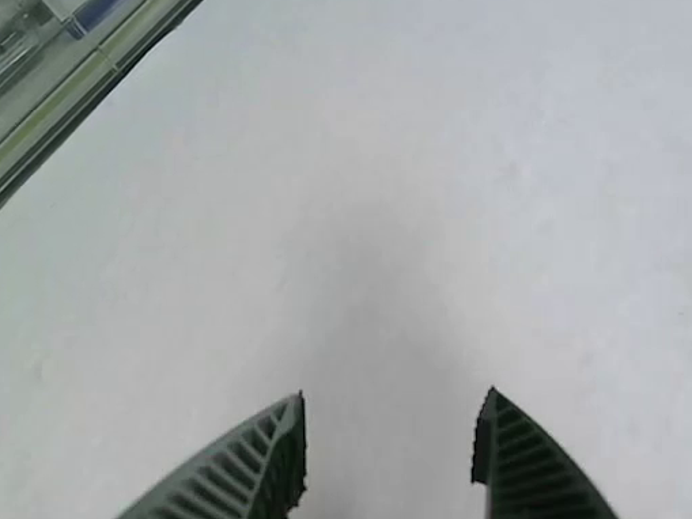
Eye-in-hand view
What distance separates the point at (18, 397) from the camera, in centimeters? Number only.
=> 30.8
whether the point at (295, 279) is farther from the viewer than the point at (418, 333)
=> Yes.
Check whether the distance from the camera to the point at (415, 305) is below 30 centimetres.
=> Yes.
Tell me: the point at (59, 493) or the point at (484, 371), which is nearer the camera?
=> point at (484, 371)
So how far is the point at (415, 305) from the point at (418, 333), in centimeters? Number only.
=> 1.2
